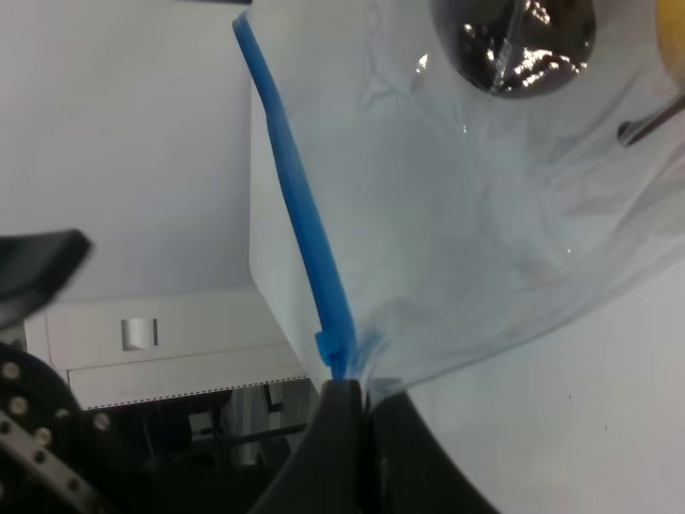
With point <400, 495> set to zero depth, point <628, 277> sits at one hundred sixty-three millimetres.
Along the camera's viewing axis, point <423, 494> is eighty-one millimetres out.
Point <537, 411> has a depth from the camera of two hundred ninety-five millimetres.
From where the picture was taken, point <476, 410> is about three hundred forty millimetres away.
